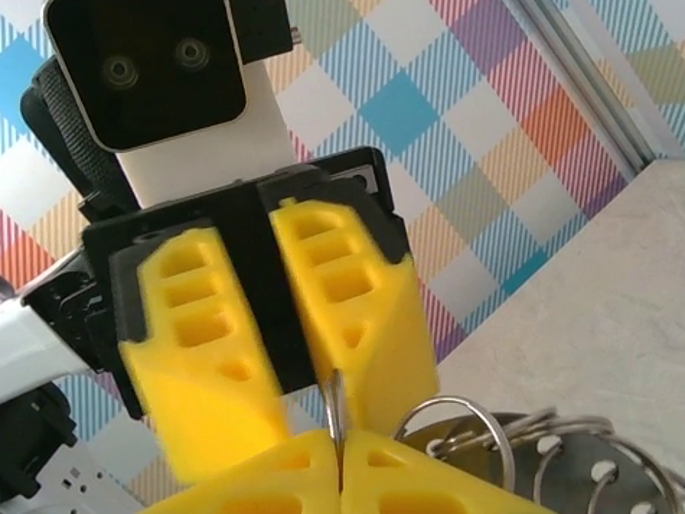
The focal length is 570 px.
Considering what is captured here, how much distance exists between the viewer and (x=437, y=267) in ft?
2.807

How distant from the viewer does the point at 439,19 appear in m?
0.785

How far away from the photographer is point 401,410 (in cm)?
11.0

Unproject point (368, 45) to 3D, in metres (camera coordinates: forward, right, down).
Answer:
(0.772, 0.035, -0.290)

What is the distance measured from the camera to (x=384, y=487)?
7.2cm

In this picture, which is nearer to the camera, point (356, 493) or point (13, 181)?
point (356, 493)

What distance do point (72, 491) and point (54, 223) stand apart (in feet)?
1.325

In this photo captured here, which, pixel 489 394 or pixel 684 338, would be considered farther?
pixel 489 394

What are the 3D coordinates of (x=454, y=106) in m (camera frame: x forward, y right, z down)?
(0.814, 0.161, -0.217)

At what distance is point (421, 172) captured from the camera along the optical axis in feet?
2.693

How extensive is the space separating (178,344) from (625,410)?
1.761ft

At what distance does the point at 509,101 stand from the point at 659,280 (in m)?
0.337

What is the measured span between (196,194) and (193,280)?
0.043 meters

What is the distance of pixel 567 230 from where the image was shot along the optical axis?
2.927 ft

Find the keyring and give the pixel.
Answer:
(336, 417)

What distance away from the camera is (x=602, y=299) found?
677 mm

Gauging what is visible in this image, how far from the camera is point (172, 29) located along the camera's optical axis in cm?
13.9

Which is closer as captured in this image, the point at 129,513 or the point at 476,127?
the point at 129,513
